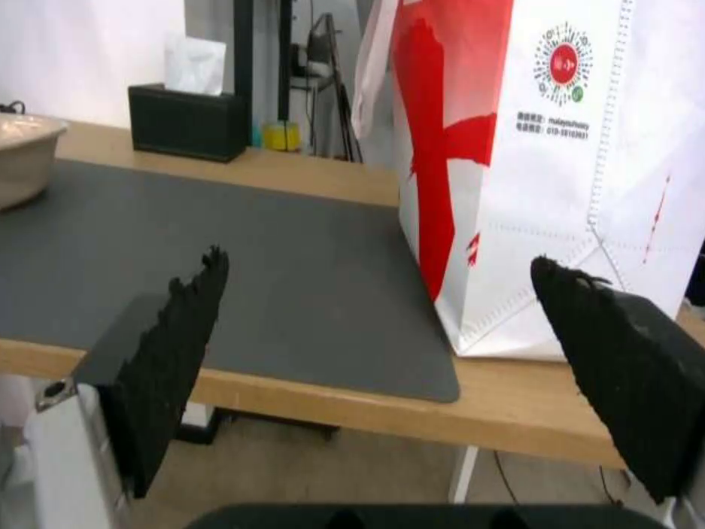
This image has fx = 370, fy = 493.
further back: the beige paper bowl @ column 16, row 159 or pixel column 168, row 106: Pixel column 168, row 106
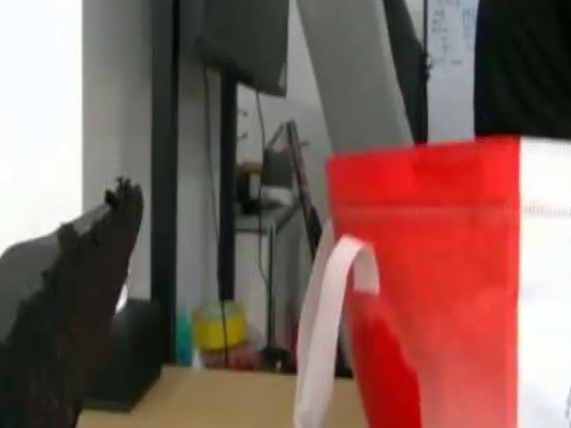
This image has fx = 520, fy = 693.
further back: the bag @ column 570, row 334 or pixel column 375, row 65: Pixel column 375, row 65
